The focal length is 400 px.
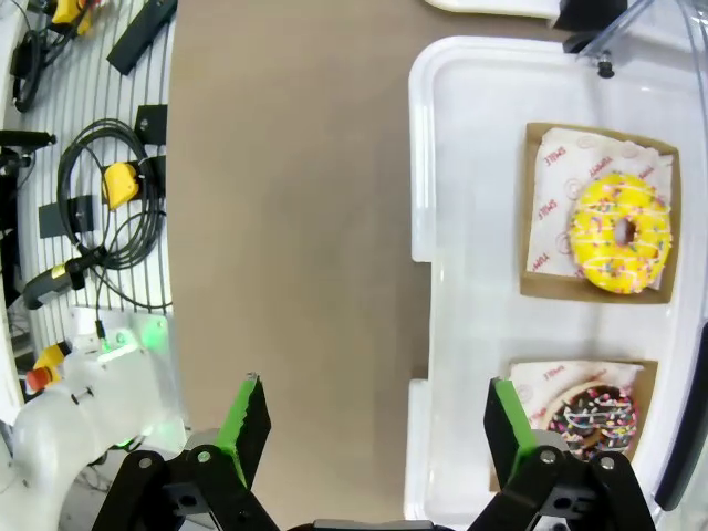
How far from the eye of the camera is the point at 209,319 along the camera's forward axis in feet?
1.231

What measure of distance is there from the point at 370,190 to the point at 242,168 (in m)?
0.118

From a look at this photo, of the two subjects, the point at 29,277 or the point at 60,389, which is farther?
the point at 29,277

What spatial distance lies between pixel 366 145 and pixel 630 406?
320 millimetres

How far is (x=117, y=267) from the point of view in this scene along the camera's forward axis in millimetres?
545

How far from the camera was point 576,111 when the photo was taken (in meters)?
0.275

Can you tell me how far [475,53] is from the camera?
0.271 m

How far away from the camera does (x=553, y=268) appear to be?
302 millimetres

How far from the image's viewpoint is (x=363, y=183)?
328mm

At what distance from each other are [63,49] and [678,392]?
105.1 centimetres

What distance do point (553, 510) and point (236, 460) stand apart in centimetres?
8.6

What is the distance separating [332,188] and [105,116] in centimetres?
46.5

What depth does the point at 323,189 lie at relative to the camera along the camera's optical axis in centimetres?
33.5

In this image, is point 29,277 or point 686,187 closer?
point 686,187

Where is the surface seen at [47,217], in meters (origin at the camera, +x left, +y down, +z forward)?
(0.547, -0.102, 0.559)

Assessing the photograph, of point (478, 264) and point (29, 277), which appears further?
point (29, 277)

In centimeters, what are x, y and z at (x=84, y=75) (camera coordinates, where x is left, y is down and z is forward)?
(47.2, -34.8, 52.4)

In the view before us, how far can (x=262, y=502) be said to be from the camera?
0.403 meters

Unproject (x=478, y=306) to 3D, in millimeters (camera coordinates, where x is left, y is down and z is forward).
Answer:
(-101, 26, 319)

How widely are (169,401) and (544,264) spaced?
21.84 inches

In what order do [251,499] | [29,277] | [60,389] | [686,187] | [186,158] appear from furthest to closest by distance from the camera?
[29,277] → [60,389] → [186,158] → [686,187] → [251,499]

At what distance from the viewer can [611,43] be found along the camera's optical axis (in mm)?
210

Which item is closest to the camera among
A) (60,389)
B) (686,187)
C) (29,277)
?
(686,187)
